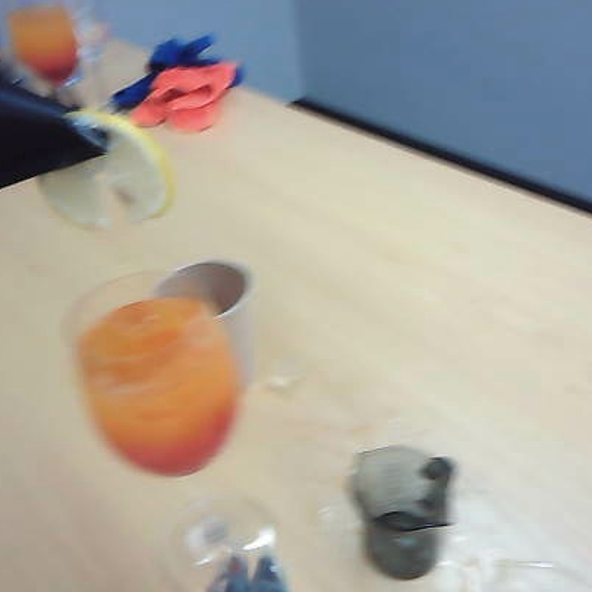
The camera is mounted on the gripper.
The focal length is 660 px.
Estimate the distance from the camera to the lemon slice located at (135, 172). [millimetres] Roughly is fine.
300

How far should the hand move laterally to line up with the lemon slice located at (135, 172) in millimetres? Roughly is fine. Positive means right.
-76

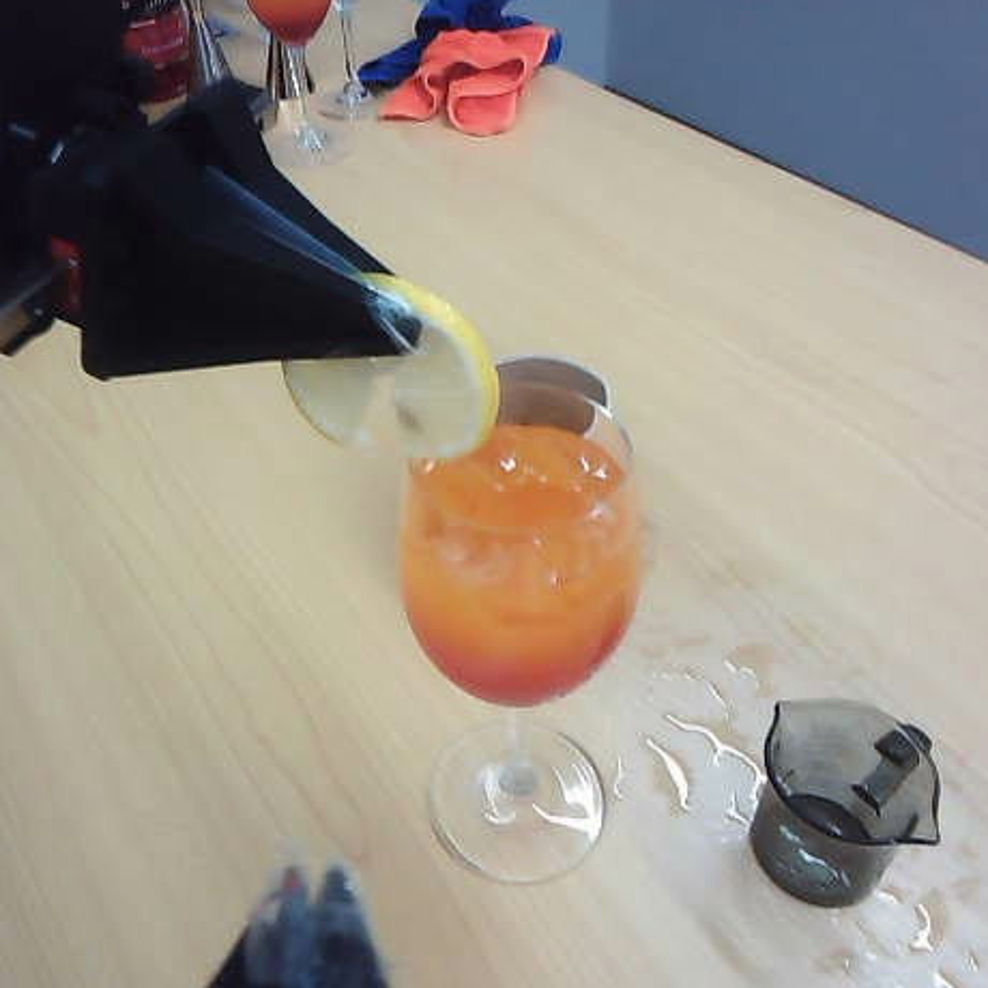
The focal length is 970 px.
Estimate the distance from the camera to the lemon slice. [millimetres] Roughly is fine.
262

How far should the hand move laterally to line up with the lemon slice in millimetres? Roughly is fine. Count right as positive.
15

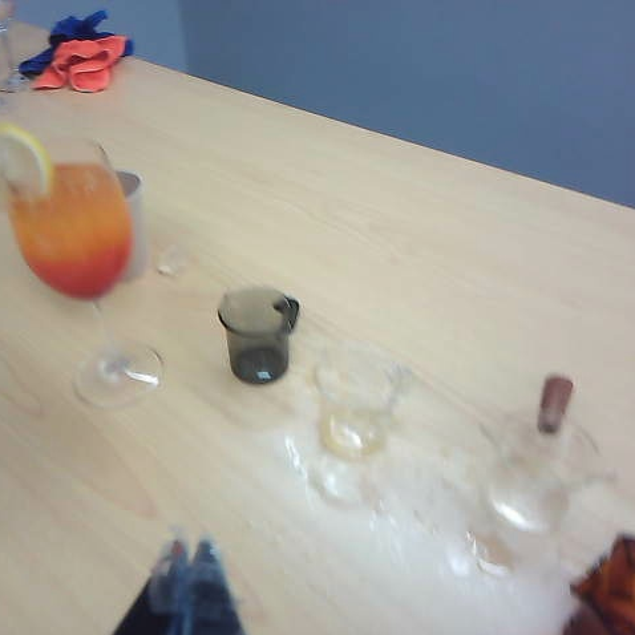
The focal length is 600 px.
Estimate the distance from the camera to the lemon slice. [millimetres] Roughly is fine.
380

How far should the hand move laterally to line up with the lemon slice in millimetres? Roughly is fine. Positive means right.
-148

